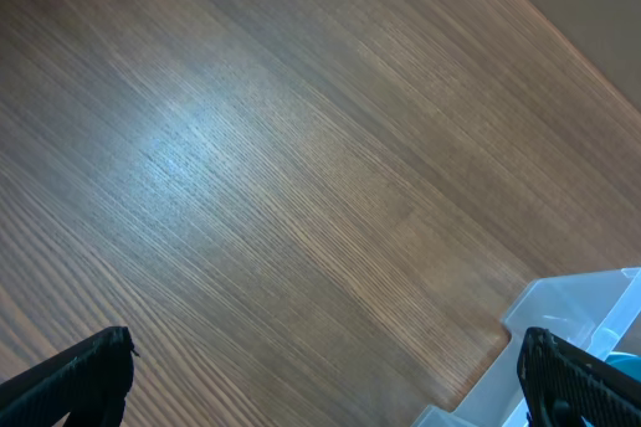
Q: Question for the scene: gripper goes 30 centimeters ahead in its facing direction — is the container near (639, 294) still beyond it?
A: no
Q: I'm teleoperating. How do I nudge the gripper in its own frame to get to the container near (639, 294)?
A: right: 20.2 centimeters, then down: 9.5 centimeters, then forward: 13.7 centimeters
